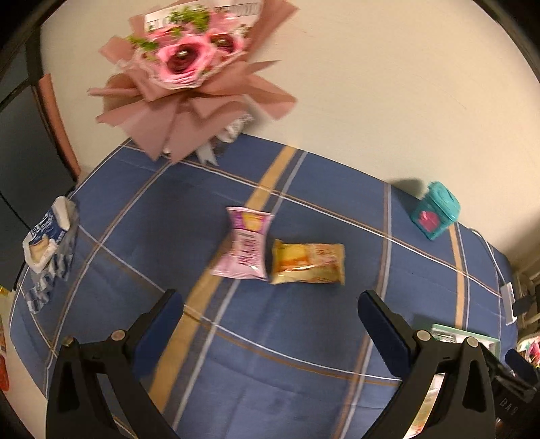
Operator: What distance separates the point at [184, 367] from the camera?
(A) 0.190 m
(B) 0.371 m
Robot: (A) 0.190 m
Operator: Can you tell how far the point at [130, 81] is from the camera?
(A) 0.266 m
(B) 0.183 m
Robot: (B) 0.183 m
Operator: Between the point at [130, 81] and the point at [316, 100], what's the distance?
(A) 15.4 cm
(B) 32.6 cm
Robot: (B) 32.6 cm
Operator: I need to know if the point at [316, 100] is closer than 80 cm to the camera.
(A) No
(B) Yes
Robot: (B) Yes
